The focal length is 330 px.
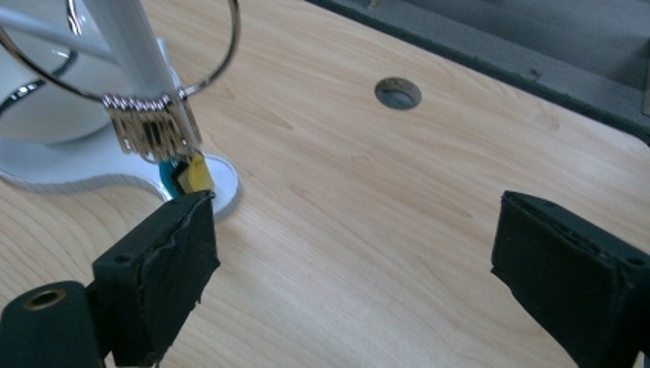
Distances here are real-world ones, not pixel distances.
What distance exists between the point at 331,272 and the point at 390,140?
0.455 feet

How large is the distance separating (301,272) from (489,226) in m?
0.158

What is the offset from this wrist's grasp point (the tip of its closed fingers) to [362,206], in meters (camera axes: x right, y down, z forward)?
(0.023, 0.012, 0.163)

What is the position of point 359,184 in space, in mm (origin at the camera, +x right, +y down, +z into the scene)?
(30, 1, 286)

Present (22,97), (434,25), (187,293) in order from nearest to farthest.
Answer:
1. (187,293)
2. (22,97)
3. (434,25)

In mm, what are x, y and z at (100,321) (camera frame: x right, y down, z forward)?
(-41, 25, 60)

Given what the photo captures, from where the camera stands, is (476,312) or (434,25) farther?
(434,25)

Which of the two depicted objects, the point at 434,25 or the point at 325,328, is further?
the point at 434,25

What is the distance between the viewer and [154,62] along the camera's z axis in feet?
0.515

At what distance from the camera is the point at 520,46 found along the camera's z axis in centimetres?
140.7

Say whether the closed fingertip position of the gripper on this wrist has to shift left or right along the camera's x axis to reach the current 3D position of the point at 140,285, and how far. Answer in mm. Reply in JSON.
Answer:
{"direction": "left", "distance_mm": 43}

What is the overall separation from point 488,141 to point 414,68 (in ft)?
0.385

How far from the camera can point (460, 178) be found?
0.296 meters

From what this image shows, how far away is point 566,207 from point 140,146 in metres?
0.329

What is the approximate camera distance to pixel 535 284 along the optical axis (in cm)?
7.9

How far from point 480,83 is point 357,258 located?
0.250 meters

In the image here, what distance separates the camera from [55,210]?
0.257m

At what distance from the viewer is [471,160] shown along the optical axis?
1.011ft

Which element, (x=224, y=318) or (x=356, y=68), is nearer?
(x=224, y=318)

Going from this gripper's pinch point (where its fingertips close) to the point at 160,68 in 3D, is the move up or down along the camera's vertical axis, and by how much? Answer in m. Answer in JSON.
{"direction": "up", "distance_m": 0.063}

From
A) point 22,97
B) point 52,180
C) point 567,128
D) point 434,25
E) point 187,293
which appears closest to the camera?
point 187,293

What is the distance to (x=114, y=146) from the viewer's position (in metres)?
0.276

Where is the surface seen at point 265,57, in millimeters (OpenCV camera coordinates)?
(-64, -139, 366)

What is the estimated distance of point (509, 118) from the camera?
0.339m

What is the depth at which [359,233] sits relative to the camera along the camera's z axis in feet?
0.860

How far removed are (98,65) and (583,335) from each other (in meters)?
0.289

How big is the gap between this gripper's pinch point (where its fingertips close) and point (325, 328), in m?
0.145
